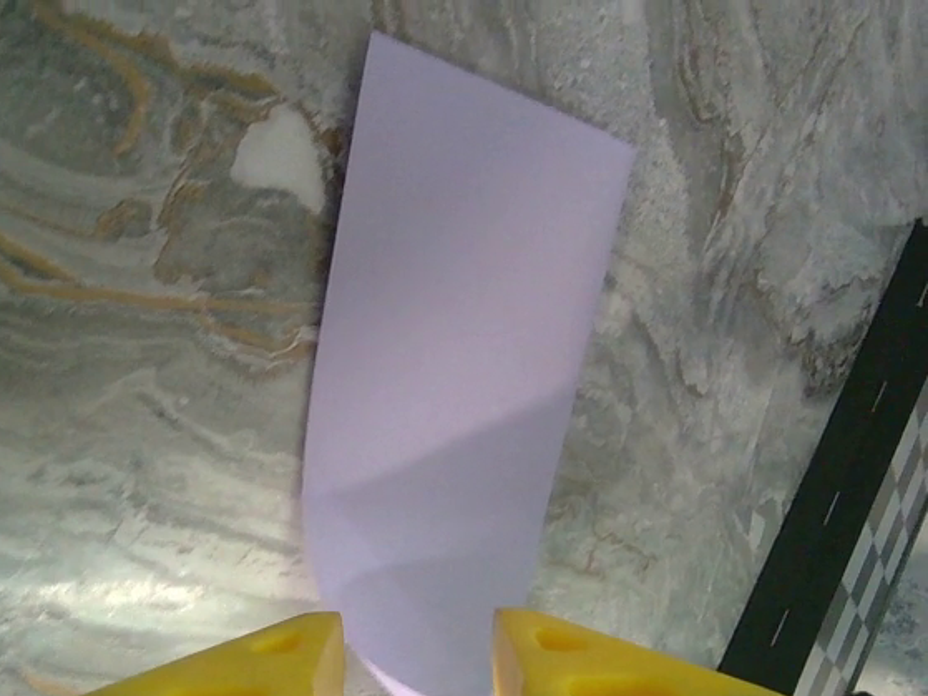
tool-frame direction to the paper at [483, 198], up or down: up
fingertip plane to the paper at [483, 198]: 4.1in
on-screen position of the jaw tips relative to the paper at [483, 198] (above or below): below
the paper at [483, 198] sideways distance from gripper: 0.7in to the right
